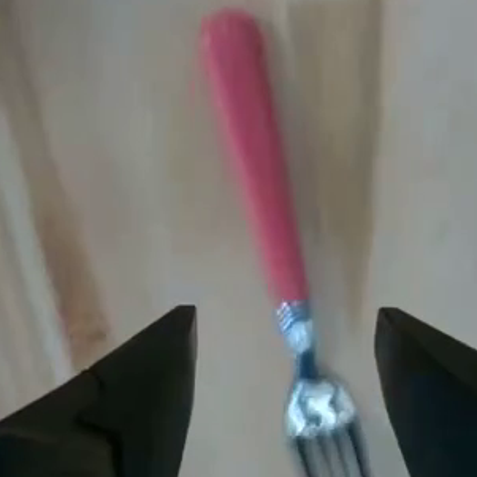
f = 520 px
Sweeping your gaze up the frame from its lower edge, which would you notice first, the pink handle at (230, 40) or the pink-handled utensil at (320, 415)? The pink-handled utensil
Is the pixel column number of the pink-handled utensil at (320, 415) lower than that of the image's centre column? No
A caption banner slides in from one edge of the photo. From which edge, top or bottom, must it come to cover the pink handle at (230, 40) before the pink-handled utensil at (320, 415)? Top
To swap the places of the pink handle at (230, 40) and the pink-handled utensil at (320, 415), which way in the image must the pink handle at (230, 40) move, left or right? Right
